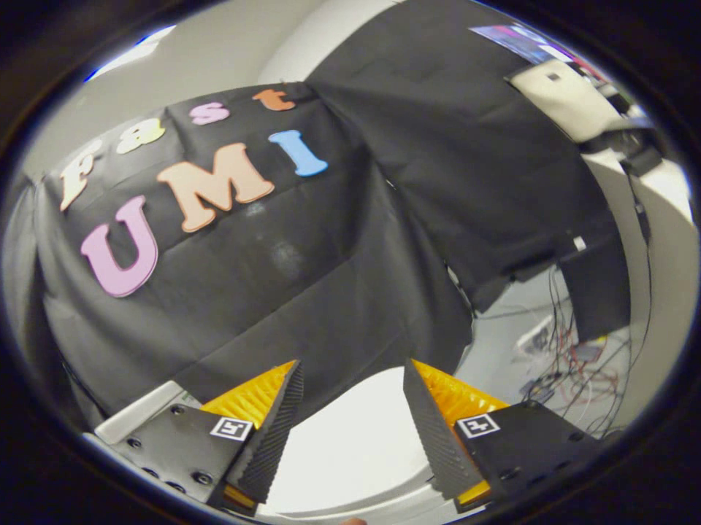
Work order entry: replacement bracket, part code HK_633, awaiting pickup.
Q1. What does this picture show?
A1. It is a wide-angle view over two gripper fingers facing a dark cloth backdrop with colorful letters on it.

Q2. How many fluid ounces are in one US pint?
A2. 16 fluid ounces

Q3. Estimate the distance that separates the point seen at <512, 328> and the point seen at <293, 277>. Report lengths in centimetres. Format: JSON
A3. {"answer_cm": 81.1}

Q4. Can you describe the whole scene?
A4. Two gripper fingers with yellow-orange parts and black ridged surfaces reach in from the bottom, above a bright white surface. Behind them hangs black fabric decorated with pastel and bright letters. Off to the right there is a pale area with a tangle of cables.

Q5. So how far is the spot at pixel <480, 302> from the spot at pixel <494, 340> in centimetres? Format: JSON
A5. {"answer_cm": 32.3}

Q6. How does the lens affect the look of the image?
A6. Fisheye distortion with dark, rounded edges

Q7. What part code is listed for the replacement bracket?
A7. HK_633

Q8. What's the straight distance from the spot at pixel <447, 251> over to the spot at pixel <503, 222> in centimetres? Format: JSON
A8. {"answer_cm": 29.9}

